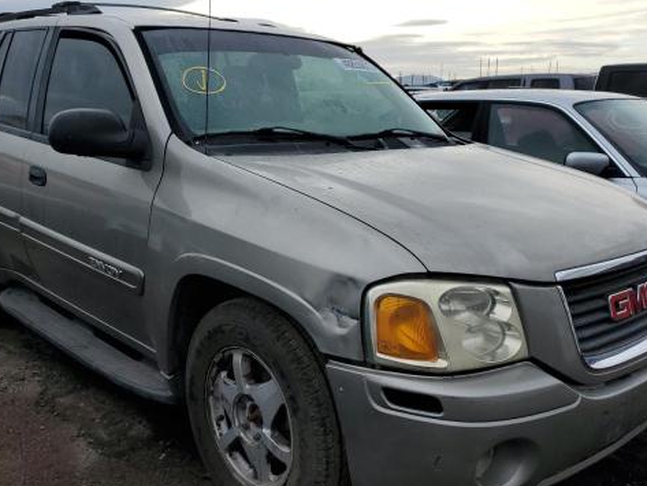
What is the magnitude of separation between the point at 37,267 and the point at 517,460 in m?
2.64

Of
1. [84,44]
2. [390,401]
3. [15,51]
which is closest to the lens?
[390,401]

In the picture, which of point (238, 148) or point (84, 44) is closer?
point (238, 148)

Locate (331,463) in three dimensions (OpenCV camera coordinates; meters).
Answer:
(0.02, 0.66, 2.13)

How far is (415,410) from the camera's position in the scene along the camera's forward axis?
196 cm

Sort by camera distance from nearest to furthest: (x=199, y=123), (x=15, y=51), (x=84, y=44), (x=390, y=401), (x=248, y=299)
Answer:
(x=390, y=401)
(x=248, y=299)
(x=199, y=123)
(x=84, y=44)
(x=15, y=51)

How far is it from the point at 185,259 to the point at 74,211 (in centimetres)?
91

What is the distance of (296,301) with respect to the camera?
2111 millimetres

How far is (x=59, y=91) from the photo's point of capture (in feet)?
11.5

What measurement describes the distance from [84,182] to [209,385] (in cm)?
113

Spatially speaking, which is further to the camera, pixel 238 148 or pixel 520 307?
pixel 238 148

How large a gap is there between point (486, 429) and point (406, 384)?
0.25 meters

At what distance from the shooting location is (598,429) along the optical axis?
214cm

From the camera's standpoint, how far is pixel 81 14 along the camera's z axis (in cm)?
356

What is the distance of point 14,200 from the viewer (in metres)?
3.73

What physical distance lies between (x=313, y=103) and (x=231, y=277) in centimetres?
117

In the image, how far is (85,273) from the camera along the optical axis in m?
3.17

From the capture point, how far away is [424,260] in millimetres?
2020

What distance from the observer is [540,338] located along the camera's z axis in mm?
2040

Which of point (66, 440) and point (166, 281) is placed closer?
point (166, 281)

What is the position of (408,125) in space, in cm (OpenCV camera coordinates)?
(41, -57, 350)

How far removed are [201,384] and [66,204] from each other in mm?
1186

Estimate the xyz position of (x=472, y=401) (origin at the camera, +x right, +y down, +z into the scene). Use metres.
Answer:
(0.40, 0.43, 1.93)
